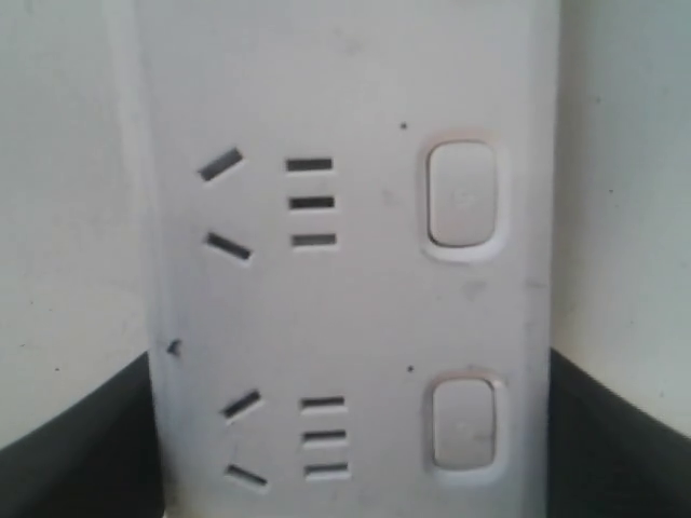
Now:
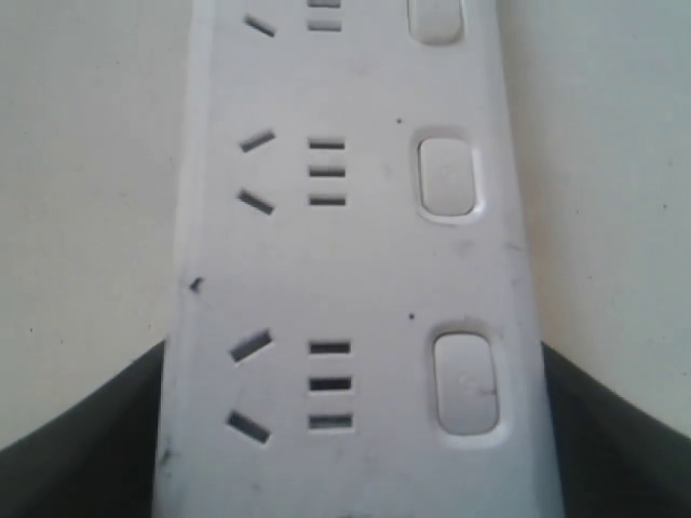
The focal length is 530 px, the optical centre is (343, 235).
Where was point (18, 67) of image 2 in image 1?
out of view
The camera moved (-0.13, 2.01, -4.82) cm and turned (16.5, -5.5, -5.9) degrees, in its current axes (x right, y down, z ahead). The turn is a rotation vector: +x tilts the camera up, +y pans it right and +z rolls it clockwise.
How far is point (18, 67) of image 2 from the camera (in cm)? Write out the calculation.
Same point in image 1: out of view, so can't triangulate
Depth by eye ≈ 19.5 cm
